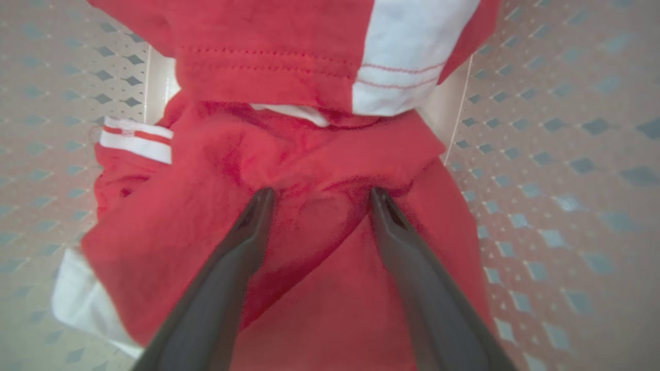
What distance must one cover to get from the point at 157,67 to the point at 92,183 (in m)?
0.083

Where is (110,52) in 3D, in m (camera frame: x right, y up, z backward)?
(-0.128, 0.072, -0.140)

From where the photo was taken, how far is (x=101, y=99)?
5.61 inches

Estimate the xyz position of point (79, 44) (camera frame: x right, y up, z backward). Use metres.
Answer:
(-0.132, 0.070, -0.124)

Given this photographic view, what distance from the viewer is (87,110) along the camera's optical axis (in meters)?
0.137

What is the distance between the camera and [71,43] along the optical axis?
0.120 metres

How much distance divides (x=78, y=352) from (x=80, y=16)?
6.46 inches

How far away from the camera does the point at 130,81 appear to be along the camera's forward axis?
154 mm

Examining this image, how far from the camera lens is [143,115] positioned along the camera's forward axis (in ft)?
0.543

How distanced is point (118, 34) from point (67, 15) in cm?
2.6

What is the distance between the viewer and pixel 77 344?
10.7cm

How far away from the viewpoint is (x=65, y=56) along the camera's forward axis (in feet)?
0.392

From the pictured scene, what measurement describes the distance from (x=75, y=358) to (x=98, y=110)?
129 millimetres

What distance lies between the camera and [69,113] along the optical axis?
0.128 metres

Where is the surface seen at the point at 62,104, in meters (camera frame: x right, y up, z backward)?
(-0.140, 0.038, -0.124)

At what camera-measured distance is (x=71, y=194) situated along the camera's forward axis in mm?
134
